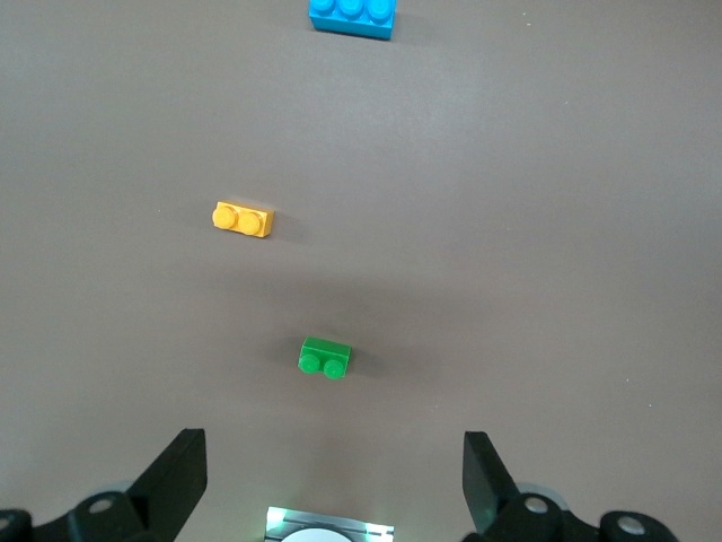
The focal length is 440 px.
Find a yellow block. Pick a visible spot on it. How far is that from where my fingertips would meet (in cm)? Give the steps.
Where the fingertips would meet: pixel (337, 441), depth ≈ 16.4 cm
Yellow block: pixel (243, 220), depth ≈ 52.7 cm
Ahead = object depth - fingertip depth = 52.7 - 16.4 = 36.3 cm
Right of the fingertips ≈ -13.6 cm
Down from the fingertips ≈ -12.9 cm
Total distance = √(ahead² + right² + down²) = √(36.3² + (-13.6)² + (-12.9)²) = 40.9 cm
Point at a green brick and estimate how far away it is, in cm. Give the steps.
Location: (325, 357)
Edge pixels: (300, 352), (348, 364)
Size in the image = √((348 - 300)² + (364 - 352)²) = 49 px
Real size ≈ 6.2 cm
Distance = focal length × real size / size in the image = 440 × 6.2 / 49 = 55.7 cm
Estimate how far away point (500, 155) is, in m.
0.545
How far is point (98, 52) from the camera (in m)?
0.529
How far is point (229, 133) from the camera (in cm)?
54.8
